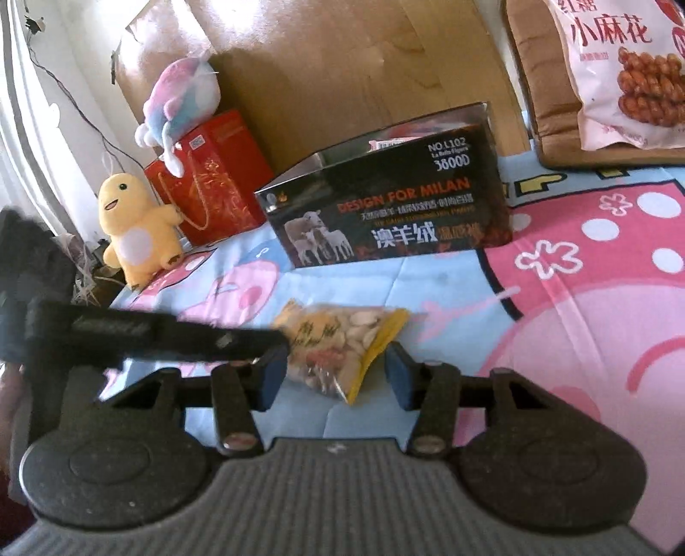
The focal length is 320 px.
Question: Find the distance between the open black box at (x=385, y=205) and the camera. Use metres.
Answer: 0.211 metres from the camera.

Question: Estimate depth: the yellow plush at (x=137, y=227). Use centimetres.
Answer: About 48.3 centimetres.

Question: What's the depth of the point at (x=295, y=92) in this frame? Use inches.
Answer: 16.8 inches.

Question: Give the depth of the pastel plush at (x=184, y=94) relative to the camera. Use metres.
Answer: It's about 0.383 metres away.

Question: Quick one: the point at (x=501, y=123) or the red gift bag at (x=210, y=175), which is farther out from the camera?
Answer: The red gift bag at (x=210, y=175) is deeper.

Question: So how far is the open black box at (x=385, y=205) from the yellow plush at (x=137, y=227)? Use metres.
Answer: Looks like 0.469 metres.

